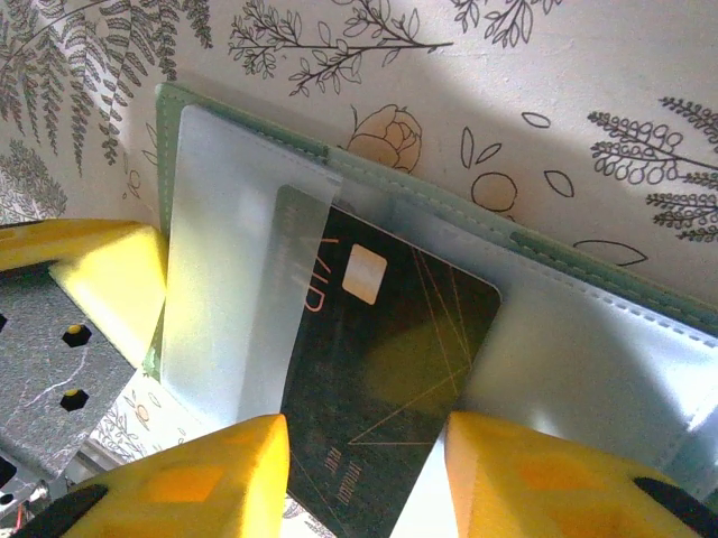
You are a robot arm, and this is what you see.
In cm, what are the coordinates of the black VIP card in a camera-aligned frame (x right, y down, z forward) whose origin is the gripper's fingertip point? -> [0.6, -2.4, -0.3]
